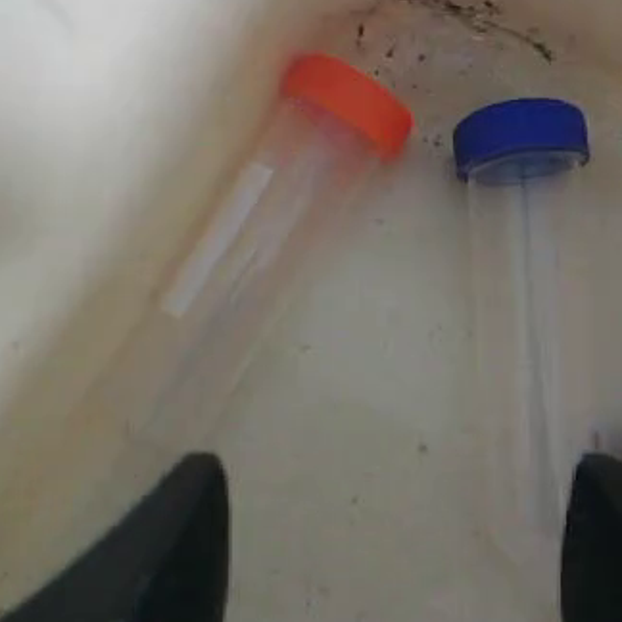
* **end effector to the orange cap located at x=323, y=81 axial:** 138 mm
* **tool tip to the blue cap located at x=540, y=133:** 134 mm
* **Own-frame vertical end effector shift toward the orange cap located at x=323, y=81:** up
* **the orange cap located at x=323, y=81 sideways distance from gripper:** left by 19 mm
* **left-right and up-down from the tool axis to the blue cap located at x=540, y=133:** right by 35 mm, up by 22 mm
